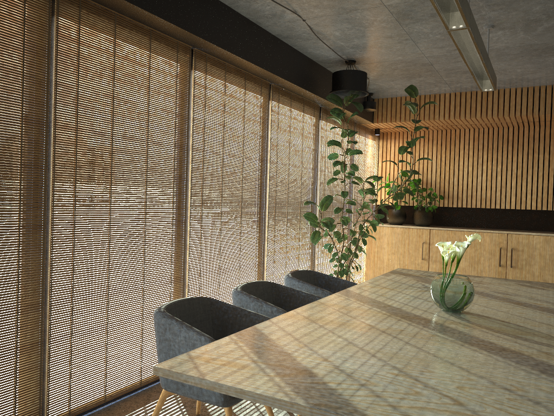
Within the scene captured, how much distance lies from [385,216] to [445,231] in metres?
1.55

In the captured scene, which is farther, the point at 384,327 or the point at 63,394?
the point at 63,394

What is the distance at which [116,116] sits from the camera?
148 inches

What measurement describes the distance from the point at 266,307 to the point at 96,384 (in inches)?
56.1

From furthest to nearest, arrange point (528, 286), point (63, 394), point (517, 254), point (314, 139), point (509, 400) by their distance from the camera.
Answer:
point (517, 254) > point (314, 139) > point (528, 286) > point (63, 394) > point (509, 400)

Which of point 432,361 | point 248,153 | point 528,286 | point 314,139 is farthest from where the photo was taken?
point 314,139

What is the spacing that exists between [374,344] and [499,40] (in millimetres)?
4261

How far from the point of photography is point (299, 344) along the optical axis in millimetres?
2452

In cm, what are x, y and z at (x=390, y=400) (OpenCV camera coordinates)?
(42, 72, 179)

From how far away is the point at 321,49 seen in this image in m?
5.79

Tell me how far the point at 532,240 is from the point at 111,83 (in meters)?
6.85

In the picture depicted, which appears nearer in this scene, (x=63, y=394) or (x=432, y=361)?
(x=432, y=361)

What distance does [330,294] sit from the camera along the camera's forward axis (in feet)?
14.4

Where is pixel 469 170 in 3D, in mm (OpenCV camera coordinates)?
(3502, -683, 8712)

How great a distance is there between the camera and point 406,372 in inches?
82.3

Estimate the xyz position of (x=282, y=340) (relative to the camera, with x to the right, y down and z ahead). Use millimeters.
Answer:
(27, 692, 2508)

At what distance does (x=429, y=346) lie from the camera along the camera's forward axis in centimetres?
248

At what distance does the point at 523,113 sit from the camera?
23.9ft

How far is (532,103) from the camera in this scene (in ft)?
23.7

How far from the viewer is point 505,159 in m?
8.43

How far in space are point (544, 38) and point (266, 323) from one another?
4.52 metres

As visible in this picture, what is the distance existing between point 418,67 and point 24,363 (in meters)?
5.65

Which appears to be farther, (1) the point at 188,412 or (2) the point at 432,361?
(1) the point at 188,412
